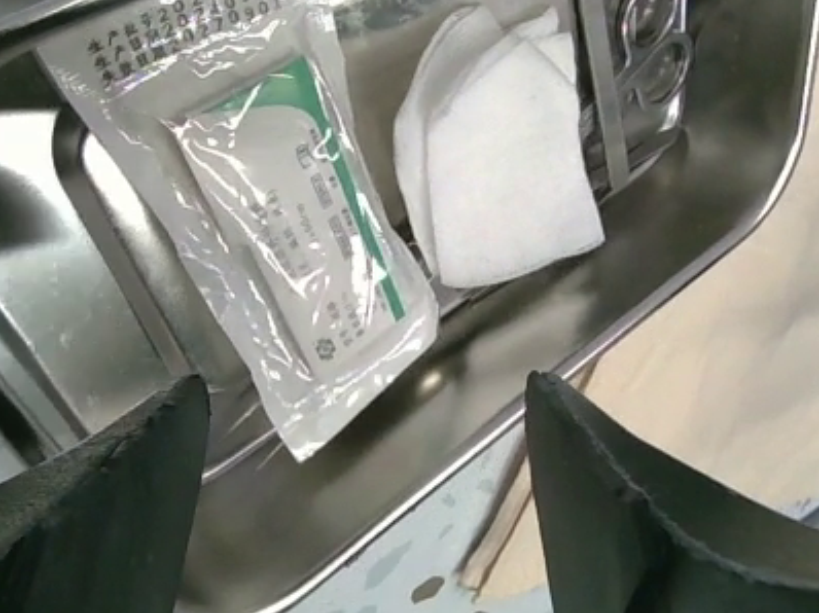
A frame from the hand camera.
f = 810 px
how far is the hand from the small shiny metal tray at (17,251) at the finger tips 7.7 centimetres.
